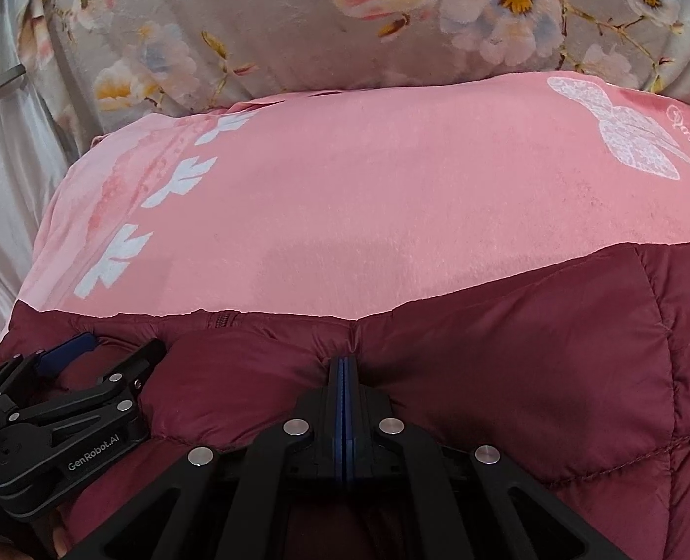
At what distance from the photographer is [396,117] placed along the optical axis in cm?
30.3

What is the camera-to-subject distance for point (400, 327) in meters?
0.127

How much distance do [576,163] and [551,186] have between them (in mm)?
56

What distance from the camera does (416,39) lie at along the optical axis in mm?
331

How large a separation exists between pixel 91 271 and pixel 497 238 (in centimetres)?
40.4

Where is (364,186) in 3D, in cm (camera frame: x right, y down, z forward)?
(1.6, -7.5, 23.7)

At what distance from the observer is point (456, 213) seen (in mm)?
187

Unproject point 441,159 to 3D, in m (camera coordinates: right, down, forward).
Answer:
(0.081, -0.102, 0.235)

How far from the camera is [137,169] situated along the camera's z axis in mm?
388

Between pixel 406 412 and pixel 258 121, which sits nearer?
pixel 406 412

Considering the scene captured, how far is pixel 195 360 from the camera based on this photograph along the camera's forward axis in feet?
0.420

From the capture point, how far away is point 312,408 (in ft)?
0.300

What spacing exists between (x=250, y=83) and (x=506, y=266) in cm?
52.4

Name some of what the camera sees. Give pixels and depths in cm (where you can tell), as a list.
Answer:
- jacket [516,355]
- pink blanket [368,197]: 22.5 cm

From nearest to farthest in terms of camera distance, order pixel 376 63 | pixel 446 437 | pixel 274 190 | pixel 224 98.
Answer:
pixel 446 437 < pixel 274 190 < pixel 376 63 < pixel 224 98

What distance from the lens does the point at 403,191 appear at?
218mm

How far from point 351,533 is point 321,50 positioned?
527 mm
